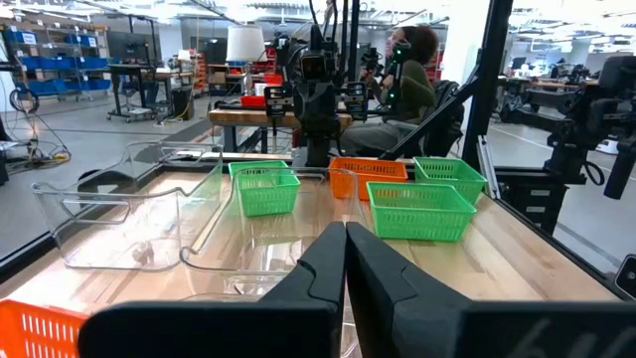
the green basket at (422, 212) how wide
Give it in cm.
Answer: 14.9 cm
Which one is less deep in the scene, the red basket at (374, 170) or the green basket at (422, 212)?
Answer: the green basket
